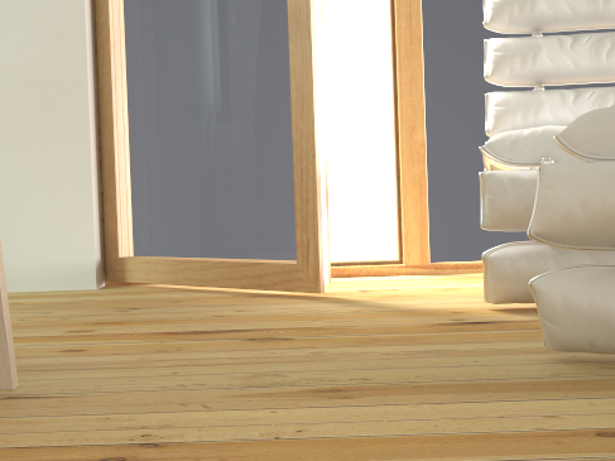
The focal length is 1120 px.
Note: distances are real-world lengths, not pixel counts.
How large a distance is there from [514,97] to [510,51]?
0.13 m

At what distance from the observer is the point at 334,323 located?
7.47 ft

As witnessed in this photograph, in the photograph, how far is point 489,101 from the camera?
299cm

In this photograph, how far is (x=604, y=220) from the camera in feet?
5.27

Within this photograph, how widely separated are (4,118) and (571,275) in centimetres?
215

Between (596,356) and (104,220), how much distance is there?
6.76 feet

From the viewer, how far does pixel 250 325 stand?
2.30 meters

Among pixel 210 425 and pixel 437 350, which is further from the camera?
pixel 437 350

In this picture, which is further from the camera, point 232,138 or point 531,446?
point 232,138

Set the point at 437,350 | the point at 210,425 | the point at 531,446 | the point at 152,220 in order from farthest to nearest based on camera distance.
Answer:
the point at 152,220
the point at 437,350
the point at 210,425
the point at 531,446

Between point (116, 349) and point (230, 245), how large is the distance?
1.07m

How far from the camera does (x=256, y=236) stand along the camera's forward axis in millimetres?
2977

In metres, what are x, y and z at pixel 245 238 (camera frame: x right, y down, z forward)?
(-0.17, 0.02, 3.01)

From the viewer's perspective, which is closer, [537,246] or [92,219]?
[537,246]

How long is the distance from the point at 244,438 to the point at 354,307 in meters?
1.35

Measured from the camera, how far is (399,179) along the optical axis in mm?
3506

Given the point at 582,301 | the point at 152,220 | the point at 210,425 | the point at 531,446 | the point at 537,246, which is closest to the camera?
the point at 531,446

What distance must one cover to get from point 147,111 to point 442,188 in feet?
3.08

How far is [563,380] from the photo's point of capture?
1.53 metres

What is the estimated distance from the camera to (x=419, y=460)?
1.12 metres

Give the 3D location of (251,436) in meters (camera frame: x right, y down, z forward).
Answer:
(-0.06, 0.23, 1.25)

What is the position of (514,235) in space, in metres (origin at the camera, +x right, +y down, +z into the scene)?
(0.64, 0.02, 3.48)

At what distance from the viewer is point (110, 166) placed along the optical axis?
3.42 metres
